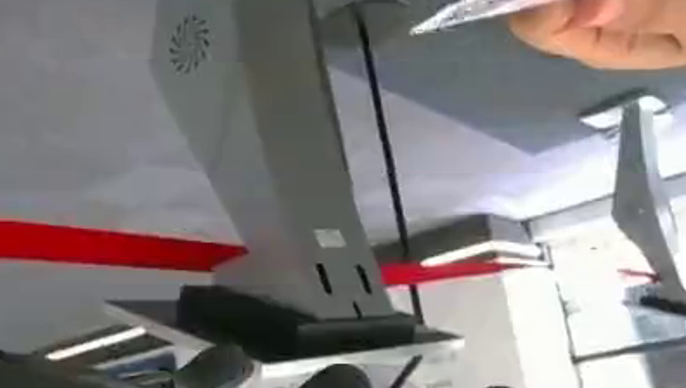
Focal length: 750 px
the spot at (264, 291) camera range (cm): 107
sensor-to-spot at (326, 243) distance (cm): 110
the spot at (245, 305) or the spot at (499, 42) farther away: spot at (499, 42)
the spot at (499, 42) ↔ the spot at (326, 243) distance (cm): 186
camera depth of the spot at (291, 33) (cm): 126
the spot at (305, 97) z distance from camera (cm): 123
